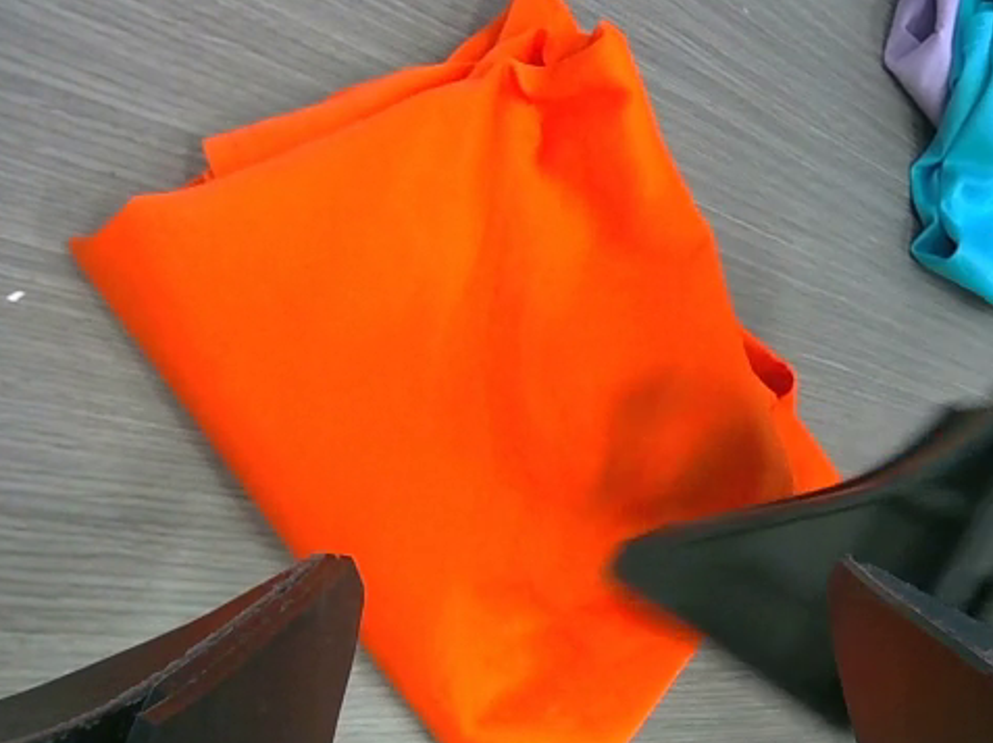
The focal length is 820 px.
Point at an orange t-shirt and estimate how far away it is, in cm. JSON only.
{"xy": [431, 304], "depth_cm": 25.5}
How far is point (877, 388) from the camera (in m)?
0.441
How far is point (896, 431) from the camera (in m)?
0.451
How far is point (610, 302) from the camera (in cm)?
28.9
